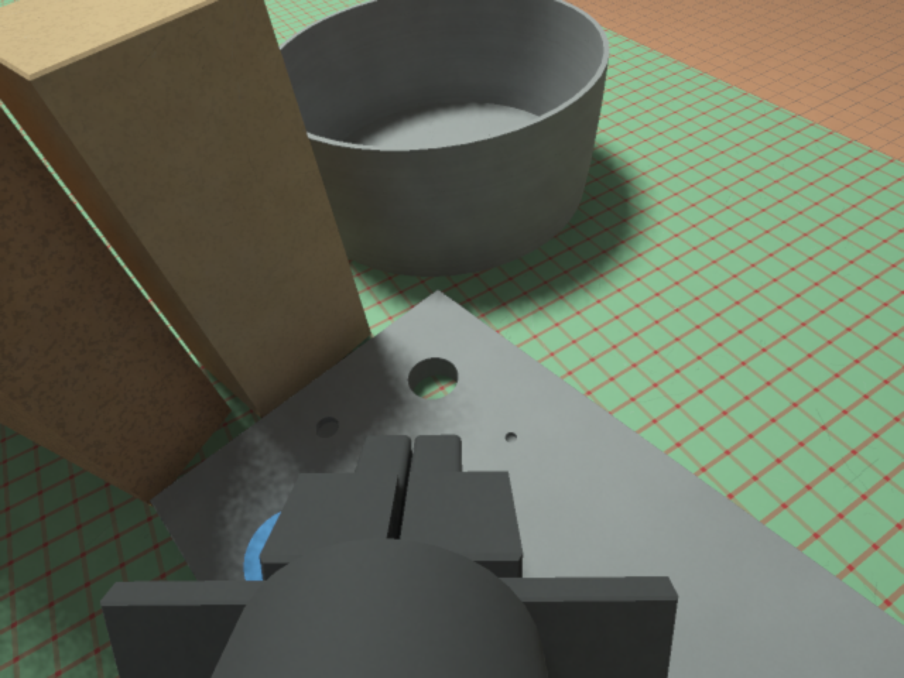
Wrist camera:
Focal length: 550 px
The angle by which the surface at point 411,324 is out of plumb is 90 deg.
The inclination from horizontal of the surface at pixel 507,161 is 89 deg.
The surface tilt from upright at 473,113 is 90 deg.
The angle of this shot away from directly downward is 39 deg.
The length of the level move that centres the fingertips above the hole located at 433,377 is 0.06m.
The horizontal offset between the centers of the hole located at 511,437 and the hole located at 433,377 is 0.04m.
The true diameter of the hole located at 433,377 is 0.02m.
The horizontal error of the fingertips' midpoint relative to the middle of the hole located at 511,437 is 0.04m.
